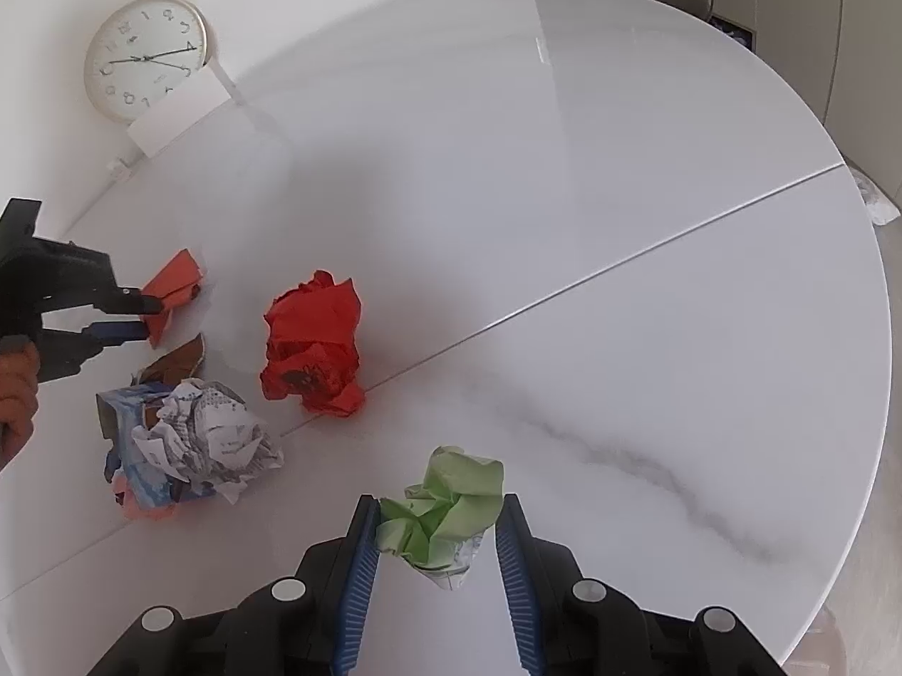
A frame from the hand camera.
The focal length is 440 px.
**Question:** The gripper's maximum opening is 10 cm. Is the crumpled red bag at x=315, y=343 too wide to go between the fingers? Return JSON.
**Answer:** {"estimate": false}

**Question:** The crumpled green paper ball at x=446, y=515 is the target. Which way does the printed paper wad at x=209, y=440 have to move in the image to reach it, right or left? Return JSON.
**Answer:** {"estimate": "right"}

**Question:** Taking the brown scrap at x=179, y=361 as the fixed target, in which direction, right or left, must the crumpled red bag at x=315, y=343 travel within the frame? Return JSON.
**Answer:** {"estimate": "left"}

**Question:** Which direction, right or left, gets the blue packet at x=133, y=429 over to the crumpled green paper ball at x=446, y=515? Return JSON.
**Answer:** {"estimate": "right"}

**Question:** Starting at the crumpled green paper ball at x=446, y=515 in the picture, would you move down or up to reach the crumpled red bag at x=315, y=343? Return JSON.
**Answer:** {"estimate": "up"}

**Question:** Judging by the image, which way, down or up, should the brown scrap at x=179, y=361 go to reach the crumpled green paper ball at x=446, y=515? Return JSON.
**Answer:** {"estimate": "down"}

